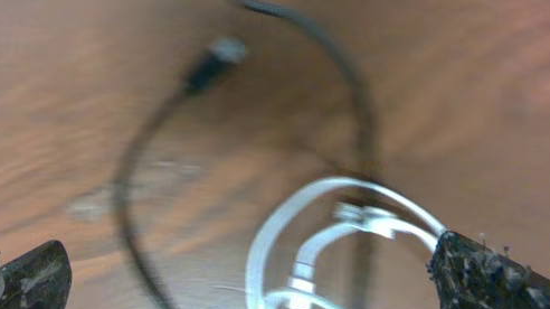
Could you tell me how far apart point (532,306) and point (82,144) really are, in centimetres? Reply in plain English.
A string stretched from point (532,306) to point (82,144) would measure 22.6 cm.
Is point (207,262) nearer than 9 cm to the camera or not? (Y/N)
N
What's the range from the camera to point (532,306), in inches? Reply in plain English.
The distance from the camera to point (532,306) is 2.7 in.
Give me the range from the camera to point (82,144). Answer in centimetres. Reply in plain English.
In this image, the depth of point (82,144) is roughly 21.8 cm.
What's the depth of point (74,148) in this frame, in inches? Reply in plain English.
Point (74,148) sits 8.6 in from the camera.
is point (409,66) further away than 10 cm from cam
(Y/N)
Y
